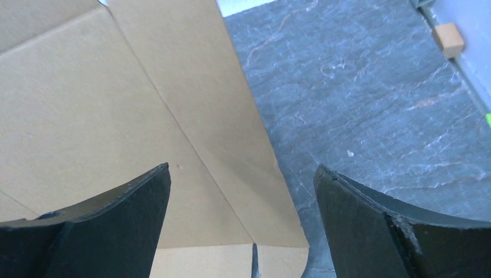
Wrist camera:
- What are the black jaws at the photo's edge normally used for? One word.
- Gripping
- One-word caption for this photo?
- Cardboard
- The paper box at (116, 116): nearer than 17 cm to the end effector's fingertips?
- Yes.
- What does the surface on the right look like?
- Dark grey-blue, with pale marble-like veins
